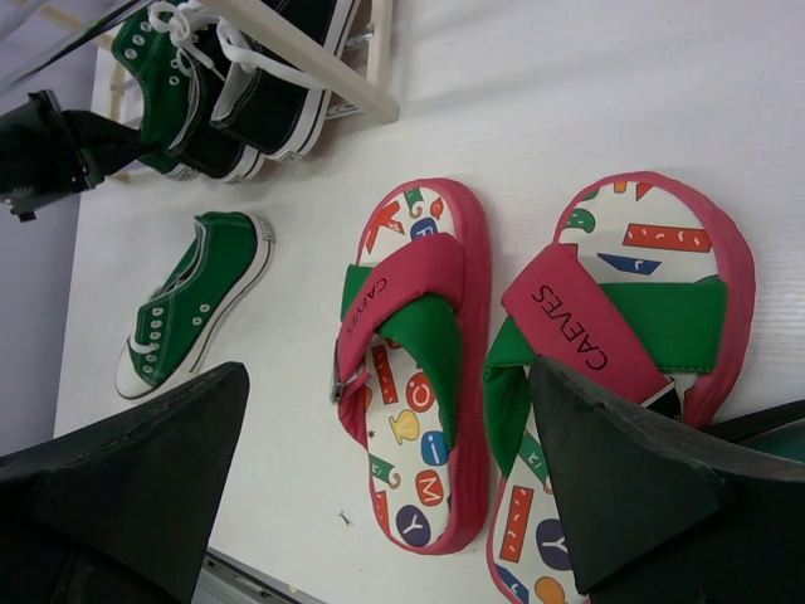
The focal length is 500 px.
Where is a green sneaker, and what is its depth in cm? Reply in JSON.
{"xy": [228, 257], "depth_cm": 44.7}
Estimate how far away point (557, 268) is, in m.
0.230
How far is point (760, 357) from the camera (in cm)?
24.7
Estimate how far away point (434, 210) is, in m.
0.329
